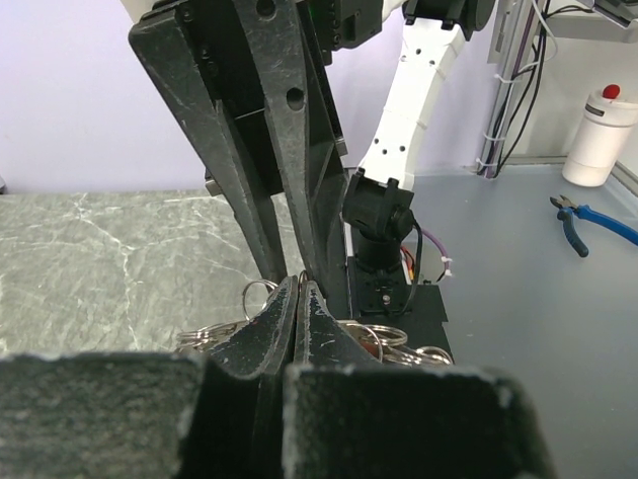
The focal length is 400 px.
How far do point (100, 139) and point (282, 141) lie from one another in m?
0.770

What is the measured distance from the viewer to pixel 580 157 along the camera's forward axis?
2.388 ft

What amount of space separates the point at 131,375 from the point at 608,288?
66.5 centimetres

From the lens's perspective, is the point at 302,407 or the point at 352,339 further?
the point at 352,339

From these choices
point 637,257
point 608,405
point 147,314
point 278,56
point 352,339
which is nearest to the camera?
point 352,339

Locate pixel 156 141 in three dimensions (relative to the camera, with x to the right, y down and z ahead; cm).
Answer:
(-32.3, -19.5, 78.3)

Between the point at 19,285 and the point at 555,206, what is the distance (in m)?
0.884

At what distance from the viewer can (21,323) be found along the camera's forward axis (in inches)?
21.11

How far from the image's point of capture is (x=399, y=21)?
0.662m

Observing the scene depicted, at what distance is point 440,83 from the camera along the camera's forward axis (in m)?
0.464

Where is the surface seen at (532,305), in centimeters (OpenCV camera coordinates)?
(28.6, 8.8, 52.8)

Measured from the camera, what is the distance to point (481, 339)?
487mm

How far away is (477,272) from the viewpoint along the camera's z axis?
57.9cm

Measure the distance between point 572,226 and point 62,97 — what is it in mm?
923

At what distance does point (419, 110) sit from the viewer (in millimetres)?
463

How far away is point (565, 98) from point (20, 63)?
3.455 feet

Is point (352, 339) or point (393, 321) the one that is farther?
point (393, 321)

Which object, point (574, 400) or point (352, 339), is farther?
point (574, 400)

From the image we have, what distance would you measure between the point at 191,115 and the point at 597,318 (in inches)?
22.09

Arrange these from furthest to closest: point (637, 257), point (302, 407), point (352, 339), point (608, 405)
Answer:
point (637, 257) → point (608, 405) → point (352, 339) → point (302, 407)

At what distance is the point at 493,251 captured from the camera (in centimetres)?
61.3

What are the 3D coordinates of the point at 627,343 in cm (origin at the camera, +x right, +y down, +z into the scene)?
(37.4, 12.7, 47.6)

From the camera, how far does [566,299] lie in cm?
53.4
